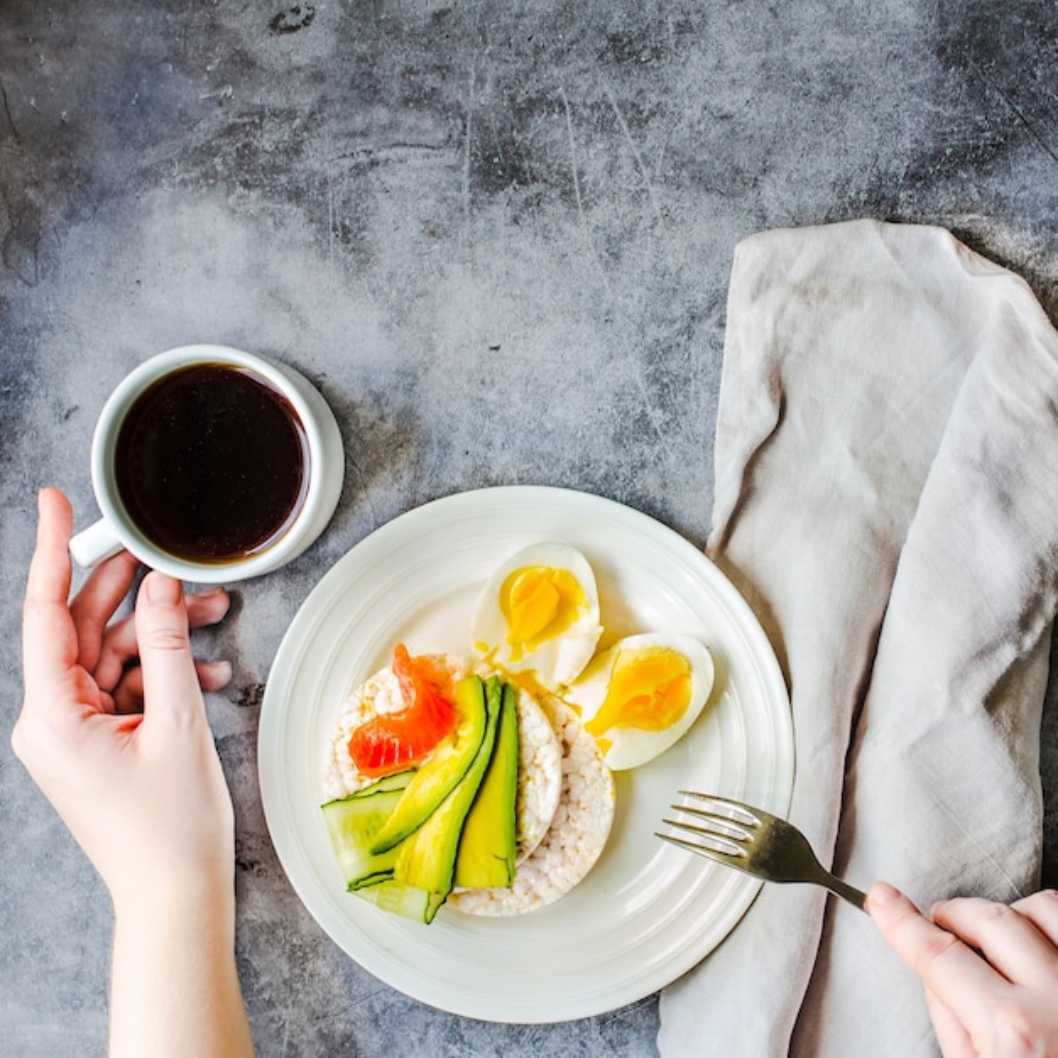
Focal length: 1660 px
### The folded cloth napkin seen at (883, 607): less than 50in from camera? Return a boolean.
true

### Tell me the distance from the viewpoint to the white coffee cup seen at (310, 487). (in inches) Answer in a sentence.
The white coffee cup seen at (310, 487) has a depth from the camera of 26.0in.

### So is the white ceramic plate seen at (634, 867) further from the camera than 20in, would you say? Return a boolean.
true

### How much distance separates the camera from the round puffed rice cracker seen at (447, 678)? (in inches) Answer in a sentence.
The round puffed rice cracker seen at (447, 678) lies at roughly 26.1in from the camera.

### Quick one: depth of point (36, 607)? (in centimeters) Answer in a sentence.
The camera sees point (36, 607) at a depth of 67.2cm.

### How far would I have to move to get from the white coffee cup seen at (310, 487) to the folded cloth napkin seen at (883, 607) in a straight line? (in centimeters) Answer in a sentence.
The distance separating the white coffee cup seen at (310, 487) and the folded cloth napkin seen at (883, 607) is roughly 23.4cm.

